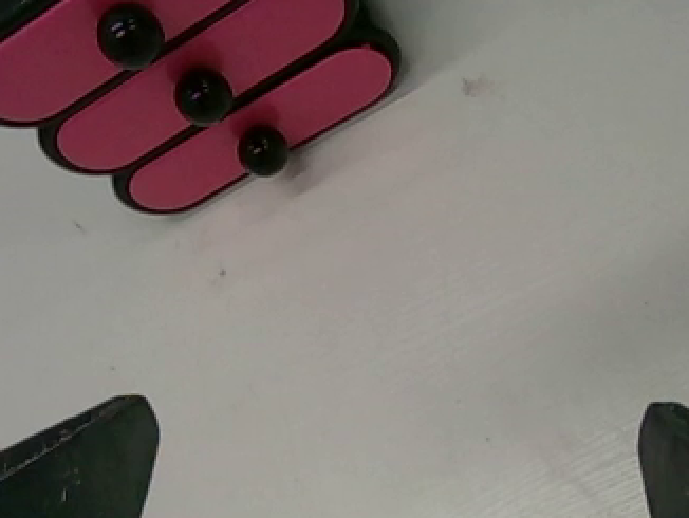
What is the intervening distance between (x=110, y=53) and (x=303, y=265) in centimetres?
16.5

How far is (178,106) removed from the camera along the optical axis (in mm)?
451

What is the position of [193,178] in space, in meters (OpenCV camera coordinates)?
(-0.092, -0.048, 0.526)

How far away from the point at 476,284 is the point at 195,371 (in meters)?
0.183

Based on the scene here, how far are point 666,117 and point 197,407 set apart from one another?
316mm

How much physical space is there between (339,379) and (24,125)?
0.701 feet

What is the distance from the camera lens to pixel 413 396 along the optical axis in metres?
0.441

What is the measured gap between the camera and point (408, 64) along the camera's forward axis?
1.714ft

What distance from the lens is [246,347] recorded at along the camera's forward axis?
19.76 inches

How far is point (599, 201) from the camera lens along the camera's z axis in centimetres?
43.3

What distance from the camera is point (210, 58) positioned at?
451 millimetres

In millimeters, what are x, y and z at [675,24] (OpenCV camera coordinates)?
(183, -130, 450)

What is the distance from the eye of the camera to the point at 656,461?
0.134 meters

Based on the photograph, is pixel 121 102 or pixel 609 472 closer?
pixel 609 472

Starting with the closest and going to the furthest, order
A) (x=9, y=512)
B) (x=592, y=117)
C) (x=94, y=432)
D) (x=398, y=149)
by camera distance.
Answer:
(x=9, y=512) → (x=94, y=432) → (x=592, y=117) → (x=398, y=149)

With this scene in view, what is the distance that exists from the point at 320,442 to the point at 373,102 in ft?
0.680

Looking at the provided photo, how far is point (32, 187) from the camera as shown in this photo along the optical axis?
0.638 metres

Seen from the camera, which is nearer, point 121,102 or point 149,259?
point 121,102

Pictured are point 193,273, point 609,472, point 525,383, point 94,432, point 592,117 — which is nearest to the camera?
point 94,432

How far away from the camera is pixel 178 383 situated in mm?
515

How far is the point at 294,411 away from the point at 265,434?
0.022m

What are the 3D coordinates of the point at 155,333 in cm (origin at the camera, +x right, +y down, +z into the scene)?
(-11.9, 4.8, 53.7)
